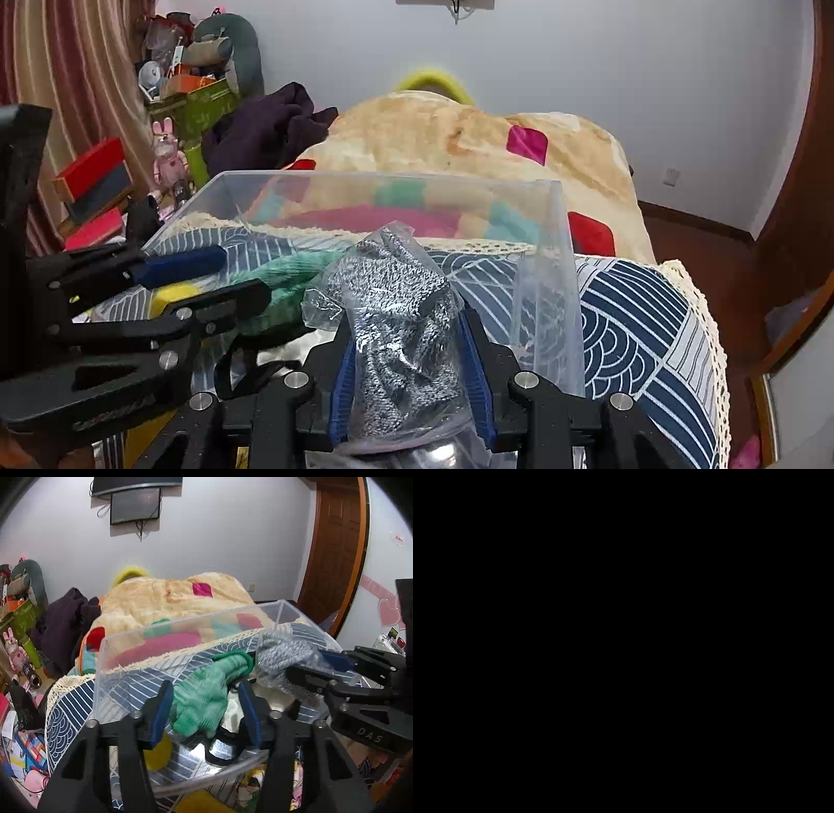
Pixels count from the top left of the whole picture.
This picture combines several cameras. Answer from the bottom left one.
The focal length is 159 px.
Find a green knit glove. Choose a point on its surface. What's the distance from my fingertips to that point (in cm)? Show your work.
Where the fingertips would meet: at (206, 685), depth ≈ 13.1 cm
Green knit glove: at (204, 696), depth ≈ 13.1 cm
Ahead = object depth - fingertip depth = 13.1 - 13.1 = 0.0 cm
Right of the fingertips ≈ -0.2 cm
Down from the fingertips ≈ 1.0 cm
Distance = √(ahead² + right² + down²) = √(0.0² + (-0.2)² + 1.0²) = 1.0 cm
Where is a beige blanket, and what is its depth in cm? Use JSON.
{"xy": [160, 599], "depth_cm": 57.1}
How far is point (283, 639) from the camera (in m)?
0.140
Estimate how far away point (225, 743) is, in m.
0.139
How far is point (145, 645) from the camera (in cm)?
18.1
